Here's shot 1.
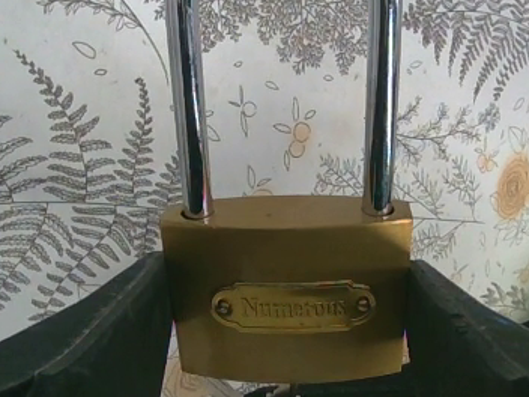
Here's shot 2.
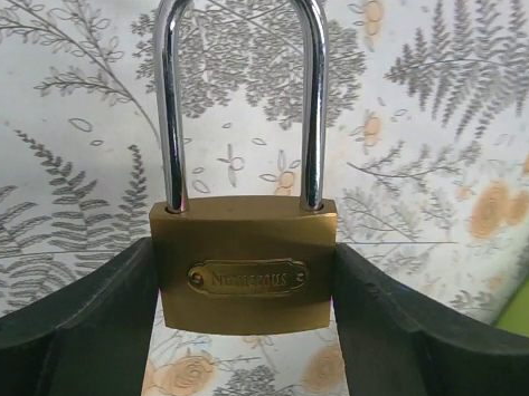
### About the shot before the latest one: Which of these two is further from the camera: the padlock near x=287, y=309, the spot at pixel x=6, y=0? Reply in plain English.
Measured from the camera, the farther of the padlock near x=287, y=309 and the spot at pixel x=6, y=0 is the spot at pixel x=6, y=0.

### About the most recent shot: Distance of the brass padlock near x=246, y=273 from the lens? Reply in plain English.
The z-distance from the camera to the brass padlock near x=246, y=273 is 13.6 cm.

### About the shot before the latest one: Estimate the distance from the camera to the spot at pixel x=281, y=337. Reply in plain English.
The distance between the camera and the spot at pixel x=281, y=337 comes out to 14.0 cm.

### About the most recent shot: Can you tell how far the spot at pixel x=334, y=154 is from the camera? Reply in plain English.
The spot at pixel x=334, y=154 has a depth from the camera of 24.0 cm.

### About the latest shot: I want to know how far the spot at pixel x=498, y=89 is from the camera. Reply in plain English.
The spot at pixel x=498, y=89 lies at roughly 29.8 cm from the camera.

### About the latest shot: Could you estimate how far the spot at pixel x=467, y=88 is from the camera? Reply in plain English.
The estimated depth of the spot at pixel x=467, y=88 from the camera is 28.0 cm.

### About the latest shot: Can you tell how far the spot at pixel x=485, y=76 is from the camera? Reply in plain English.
The camera is separated from the spot at pixel x=485, y=76 by 28.6 cm.

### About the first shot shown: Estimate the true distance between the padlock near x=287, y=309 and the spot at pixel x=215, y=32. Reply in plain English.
The actual distance between the padlock near x=287, y=309 and the spot at pixel x=215, y=32 is close to 13.5 cm.

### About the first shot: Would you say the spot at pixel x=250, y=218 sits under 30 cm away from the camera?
yes

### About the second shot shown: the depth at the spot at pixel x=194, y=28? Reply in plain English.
The image puts the spot at pixel x=194, y=28 at a depth of 17.8 cm.

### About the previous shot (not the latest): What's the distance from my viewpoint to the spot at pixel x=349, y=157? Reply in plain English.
The depth of the spot at pixel x=349, y=157 is 29.2 cm.

